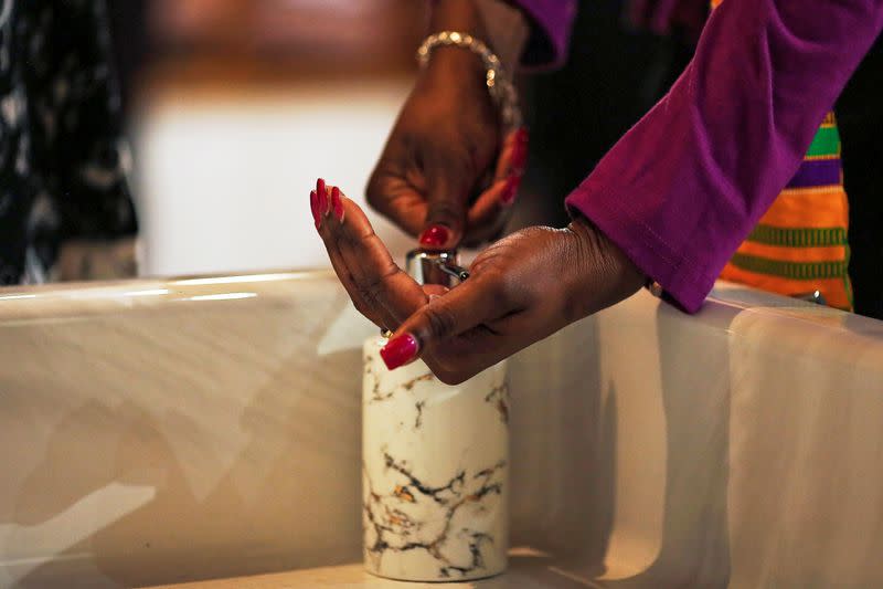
Actual length of the gold bracelet @ (491, 76), please. A rough figure will do.
I make the gold bracelet @ (491, 76) about 3 inches.
What is the real-world size of the marble soap dispenser @ (432, 462) at its longest? A rough figure will do.
Maybe 6 inches.
which is nearer, the gold bracelet @ (491, 76) or the marble soap dispenser @ (432, 462)
The closer one is the marble soap dispenser.
